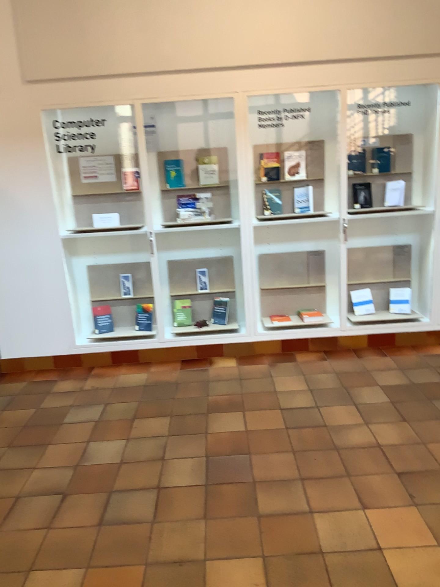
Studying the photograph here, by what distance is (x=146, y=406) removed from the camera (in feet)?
11.3

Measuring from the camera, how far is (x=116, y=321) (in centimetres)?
452

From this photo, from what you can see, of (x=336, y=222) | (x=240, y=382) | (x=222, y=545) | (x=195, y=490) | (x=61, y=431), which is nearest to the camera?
(x=222, y=545)

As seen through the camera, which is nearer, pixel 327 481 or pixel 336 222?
pixel 327 481

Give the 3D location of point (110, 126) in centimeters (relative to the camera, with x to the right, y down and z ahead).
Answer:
(-94, -138, 418)

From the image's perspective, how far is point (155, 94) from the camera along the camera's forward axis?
3.72m

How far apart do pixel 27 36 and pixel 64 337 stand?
2368 millimetres

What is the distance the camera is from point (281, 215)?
4.30 meters

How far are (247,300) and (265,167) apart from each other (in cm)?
116

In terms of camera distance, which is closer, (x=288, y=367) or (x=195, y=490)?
(x=195, y=490)

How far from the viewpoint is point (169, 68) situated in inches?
144

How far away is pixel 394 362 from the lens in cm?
390

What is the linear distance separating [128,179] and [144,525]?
9.41 ft

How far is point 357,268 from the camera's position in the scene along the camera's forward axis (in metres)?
4.47

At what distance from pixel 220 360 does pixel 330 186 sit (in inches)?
71.0

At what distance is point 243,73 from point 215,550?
125 inches

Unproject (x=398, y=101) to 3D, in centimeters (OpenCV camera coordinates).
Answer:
(153, -158, 415)

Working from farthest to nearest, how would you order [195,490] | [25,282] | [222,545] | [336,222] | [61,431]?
[336,222] > [25,282] > [61,431] > [195,490] > [222,545]

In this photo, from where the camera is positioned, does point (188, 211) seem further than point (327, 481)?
Yes

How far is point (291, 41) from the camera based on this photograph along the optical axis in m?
3.64

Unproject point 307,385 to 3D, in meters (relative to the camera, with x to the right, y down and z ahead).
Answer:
(0.65, 0.73, 3.61)

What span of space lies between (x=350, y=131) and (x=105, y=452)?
322cm

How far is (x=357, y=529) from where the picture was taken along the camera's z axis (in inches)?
85.0
